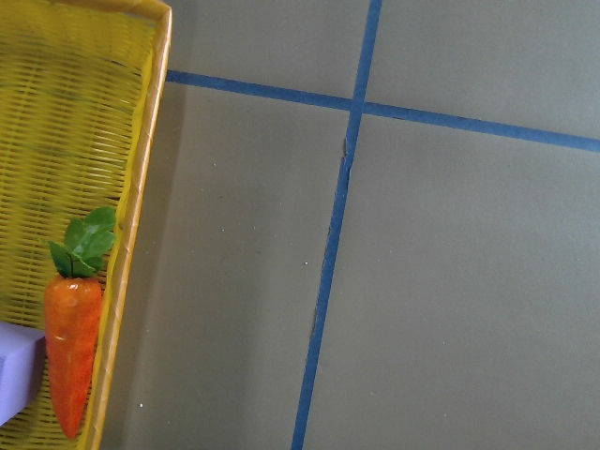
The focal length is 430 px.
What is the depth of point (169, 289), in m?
0.378
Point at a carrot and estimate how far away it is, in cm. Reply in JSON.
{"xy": [73, 292], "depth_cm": 33.8}
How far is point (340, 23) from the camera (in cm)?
36.7
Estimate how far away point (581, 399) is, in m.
0.371
